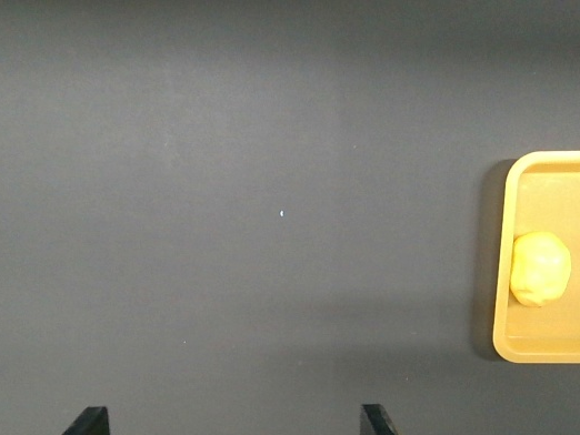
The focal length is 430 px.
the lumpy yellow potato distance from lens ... 511 millimeters
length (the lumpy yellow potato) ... 91 millimeters
